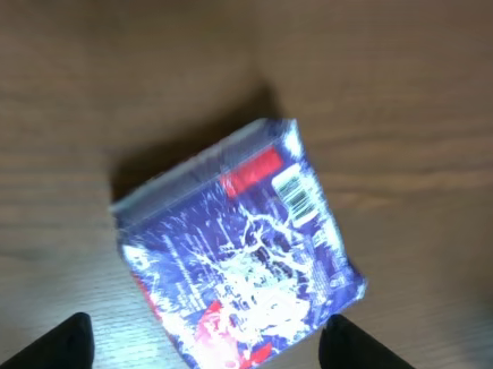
the packet at 230,242 lateral side relative to the gripper:
Right.
approach-axis distance from the jaw tips to the packet at 230,242:
100 millimetres.
